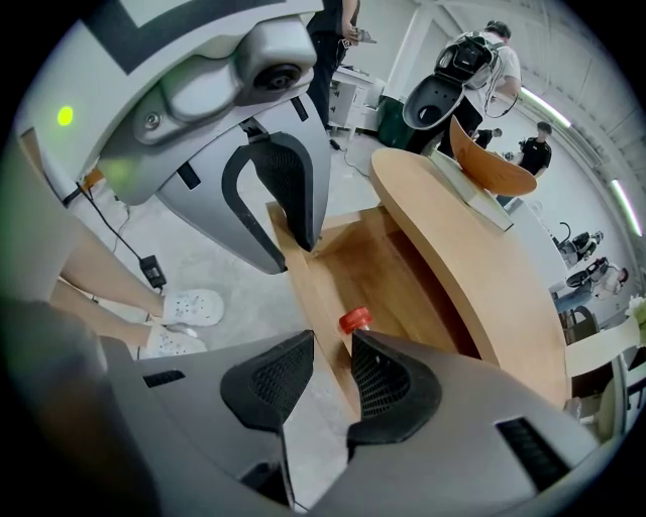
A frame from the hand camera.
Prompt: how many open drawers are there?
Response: just one

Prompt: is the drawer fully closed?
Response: no, it's pulled open.

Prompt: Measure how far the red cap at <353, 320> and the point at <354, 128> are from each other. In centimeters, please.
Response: roughly 206.2 centimeters

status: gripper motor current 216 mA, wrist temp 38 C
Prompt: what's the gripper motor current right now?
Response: the gripper motor current is 216 mA.

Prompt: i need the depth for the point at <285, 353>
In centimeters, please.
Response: roughly 7.3 centimeters

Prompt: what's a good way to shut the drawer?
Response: push its front gently inward

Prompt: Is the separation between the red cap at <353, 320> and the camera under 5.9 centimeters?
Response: no

